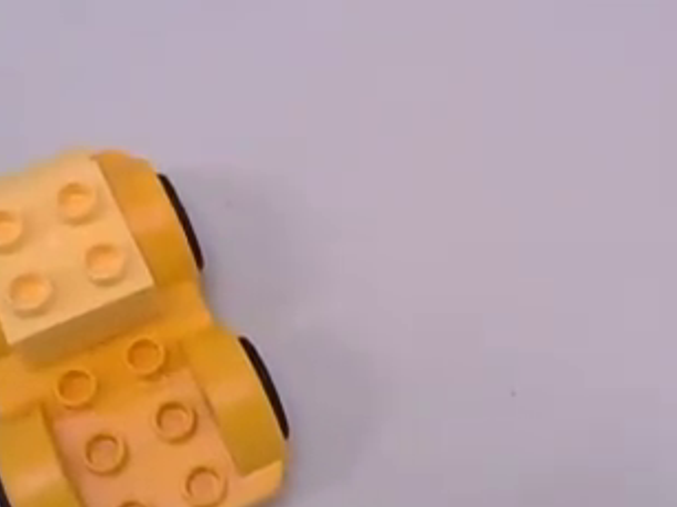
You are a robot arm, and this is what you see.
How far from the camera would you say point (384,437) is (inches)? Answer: Approximately 8.3 in.
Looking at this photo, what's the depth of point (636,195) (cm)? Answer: Estimated at 24.8 cm.
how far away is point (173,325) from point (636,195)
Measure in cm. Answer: roughly 13.8 cm
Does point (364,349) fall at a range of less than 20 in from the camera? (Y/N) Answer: Y.
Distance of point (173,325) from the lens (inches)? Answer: Roughly 7.8 in.
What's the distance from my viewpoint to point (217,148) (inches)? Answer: Depth: 9.6 in.
